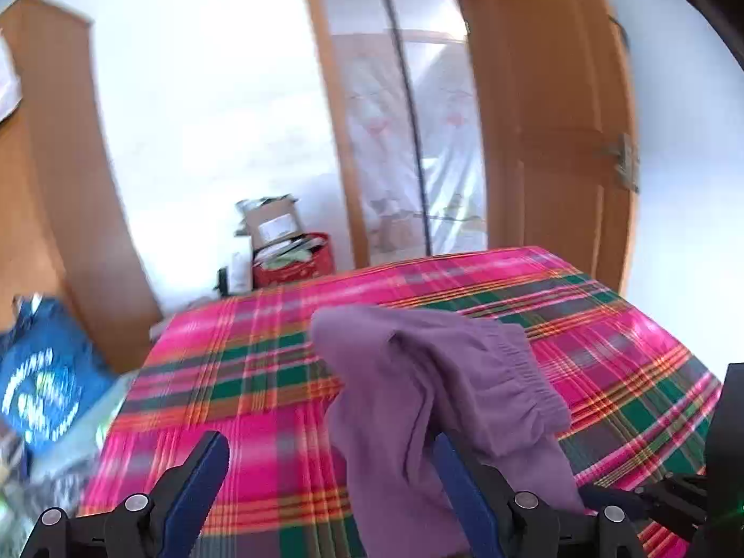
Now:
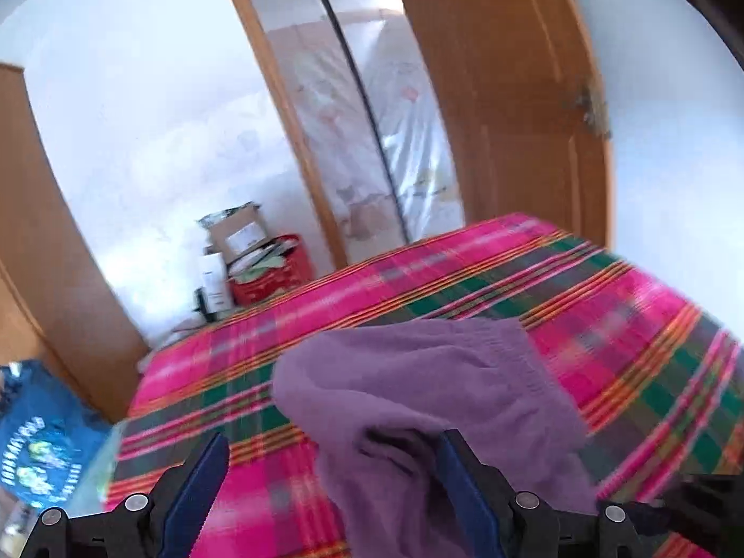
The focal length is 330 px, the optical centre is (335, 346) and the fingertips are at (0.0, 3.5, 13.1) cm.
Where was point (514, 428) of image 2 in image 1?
[505, 400]
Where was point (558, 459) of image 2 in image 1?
[541, 432]
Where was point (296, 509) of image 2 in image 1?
[300, 456]
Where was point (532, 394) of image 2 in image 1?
[525, 379]
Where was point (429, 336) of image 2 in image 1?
[444, 323]
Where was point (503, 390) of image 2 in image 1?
[500, 371]
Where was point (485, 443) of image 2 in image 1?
[479, 405]
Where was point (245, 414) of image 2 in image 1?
[261, 373]
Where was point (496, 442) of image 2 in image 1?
[489, 406]
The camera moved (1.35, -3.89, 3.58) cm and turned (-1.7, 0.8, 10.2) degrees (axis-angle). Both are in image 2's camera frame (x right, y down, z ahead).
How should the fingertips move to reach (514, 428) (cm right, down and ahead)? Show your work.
Same point in image 1: (505, 400)
Lens distortion: too large to triangulate
Depth by eye ≈ 16.7 cm
Right of the camera ≈ 10.4 cm
Down from the camera ≈ 4.8 cm
From the fingertips = (right, down, depth) − fingertips = (10.4, 4.8, 16.7) − (0.0, 3.5, 13.1) = (10.4, 1.3, 3.6) cm
If I closed now, would that point be between the fingertips? no
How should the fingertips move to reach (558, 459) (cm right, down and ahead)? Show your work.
Same point in image 1: (541, 432)
Lens distortion: too large to triangulate
Depth by eye ≈ 15.1 cm
Right of the camera ≈ 13.0 cm
Down from the camera ≈ 6.5 cm
From the fingertips = (right, down, depth) − fingertips = (13.0, 6.5, 15.1) − (0.0, 3.5, 13.1) = (13.0, 3.0, 2.0) cm
If I closed now, would that point be between the fingertips? no
